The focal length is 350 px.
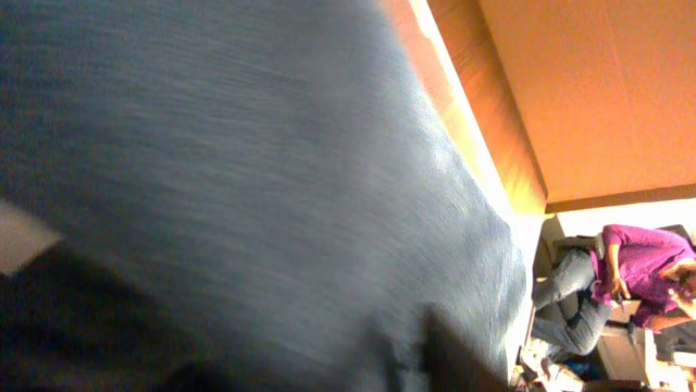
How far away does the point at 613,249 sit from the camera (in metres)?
1.83

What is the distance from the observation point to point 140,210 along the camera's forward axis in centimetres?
7.9

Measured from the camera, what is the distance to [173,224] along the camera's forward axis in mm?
81

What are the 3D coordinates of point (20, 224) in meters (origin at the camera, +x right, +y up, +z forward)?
(-0.065, -0.005, 0.069)

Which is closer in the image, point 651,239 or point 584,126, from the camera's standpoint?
point 584,126

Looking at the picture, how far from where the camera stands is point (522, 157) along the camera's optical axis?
0.72m

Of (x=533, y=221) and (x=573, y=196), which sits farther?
(x=573, y=196)

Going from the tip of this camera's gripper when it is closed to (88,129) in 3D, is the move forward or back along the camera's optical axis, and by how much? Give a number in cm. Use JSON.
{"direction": "back", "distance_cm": 1.8}

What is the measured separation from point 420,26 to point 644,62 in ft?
2.10

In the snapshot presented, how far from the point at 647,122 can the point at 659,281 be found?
1547 millimetres

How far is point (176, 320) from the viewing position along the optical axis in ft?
0.26

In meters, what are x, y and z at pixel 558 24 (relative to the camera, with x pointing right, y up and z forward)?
(0.381, 0.314, 0.636)

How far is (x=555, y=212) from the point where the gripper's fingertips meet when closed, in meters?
0.87

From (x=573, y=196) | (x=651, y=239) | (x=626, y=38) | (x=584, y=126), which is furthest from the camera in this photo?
(x=651, y=239)

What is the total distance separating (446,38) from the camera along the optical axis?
528 millimetres

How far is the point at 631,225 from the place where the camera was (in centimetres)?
193.4

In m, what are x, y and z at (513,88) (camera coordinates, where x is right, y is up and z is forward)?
(0.348, 0.229, 0.742)

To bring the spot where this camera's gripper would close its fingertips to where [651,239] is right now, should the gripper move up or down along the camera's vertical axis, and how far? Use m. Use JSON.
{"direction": "down", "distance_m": 0.178}

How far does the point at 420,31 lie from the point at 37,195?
0.596ft

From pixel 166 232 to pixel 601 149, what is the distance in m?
0.86

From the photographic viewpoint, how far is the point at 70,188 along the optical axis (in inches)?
2.91

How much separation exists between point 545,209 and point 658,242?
1.45 metres

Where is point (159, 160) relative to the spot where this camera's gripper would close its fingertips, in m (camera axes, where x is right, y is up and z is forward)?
(-0.044, 0.042, -0.012)

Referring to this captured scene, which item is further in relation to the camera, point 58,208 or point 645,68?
point 645,68

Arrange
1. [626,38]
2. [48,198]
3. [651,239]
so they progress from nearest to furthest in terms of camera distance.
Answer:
1. [48,198]
2. [626,38]
3. [651,239]

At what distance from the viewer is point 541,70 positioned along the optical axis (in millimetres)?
695

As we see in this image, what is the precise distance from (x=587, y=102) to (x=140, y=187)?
0.81 meters
